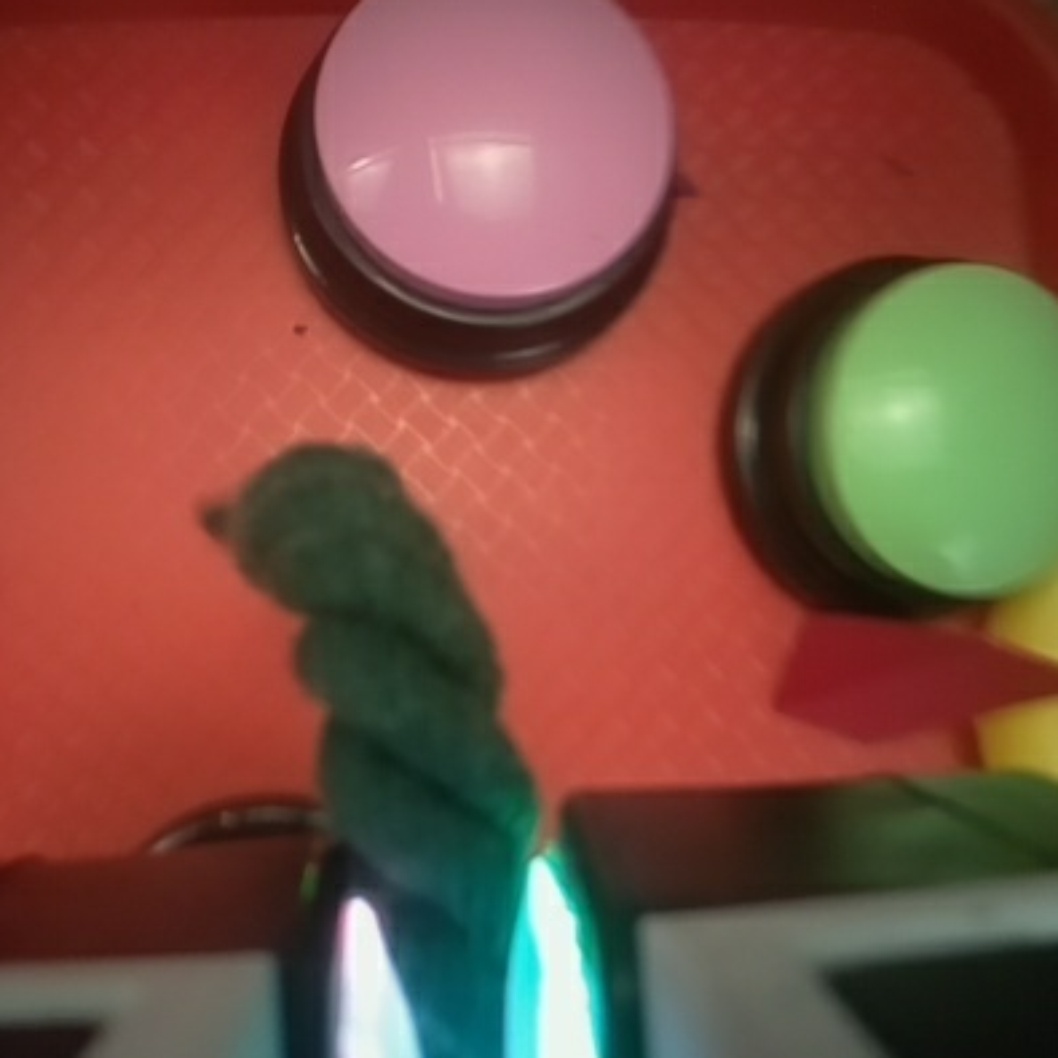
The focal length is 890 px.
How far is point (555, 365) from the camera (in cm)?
20.2
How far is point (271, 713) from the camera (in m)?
0.201
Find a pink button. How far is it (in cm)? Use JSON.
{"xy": [491, 95], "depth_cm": 16.7}
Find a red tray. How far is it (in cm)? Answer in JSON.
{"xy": [9, 140], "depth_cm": 19.0}
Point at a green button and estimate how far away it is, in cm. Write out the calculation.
Position in the image: (962, 421)
Edges: (960, 266), (960, 595)
Span in the image = 595 − 266 = 329 px
True span ≈ 6.9 cm
Distance = focal length × true span ÷ span in the image = 890 × 6.9 ÷ 329 = 18.7 cm
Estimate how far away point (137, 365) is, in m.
0.195
